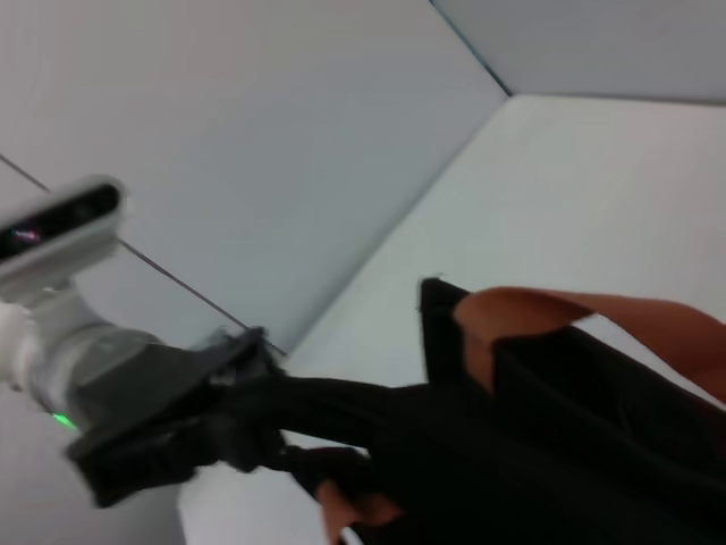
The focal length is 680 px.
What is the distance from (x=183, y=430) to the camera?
267 millimetres

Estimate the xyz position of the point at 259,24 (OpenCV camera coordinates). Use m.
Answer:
(-0.114, -0.255, 0.707)

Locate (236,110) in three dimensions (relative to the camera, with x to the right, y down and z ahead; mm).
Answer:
(-141, -172, 723)

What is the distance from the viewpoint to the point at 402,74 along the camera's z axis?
2.557ft

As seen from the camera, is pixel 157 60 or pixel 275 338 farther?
pixel 275 338

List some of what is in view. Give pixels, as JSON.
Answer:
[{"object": "bag", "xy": [591, 442]}]

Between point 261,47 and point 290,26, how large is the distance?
3.8cm

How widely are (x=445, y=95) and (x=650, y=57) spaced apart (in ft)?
0.912

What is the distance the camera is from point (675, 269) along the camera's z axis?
1.557ft

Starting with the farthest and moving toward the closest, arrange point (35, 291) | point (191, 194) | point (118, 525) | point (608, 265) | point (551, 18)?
1. point (118, 525)
2. point (191, 194)
3. point (551, 18)
4. point (608, 265)
5. point (35, 291)

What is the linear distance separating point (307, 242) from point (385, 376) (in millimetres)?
227

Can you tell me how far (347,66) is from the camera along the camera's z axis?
0.754 metres

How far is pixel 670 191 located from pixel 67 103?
54.4 centimetres

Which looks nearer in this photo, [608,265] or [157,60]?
[608,265]

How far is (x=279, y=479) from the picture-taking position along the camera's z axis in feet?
2.129

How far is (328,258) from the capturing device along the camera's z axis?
81.5cm

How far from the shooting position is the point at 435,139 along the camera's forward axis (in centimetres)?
81.8

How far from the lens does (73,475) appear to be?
0.788 metres
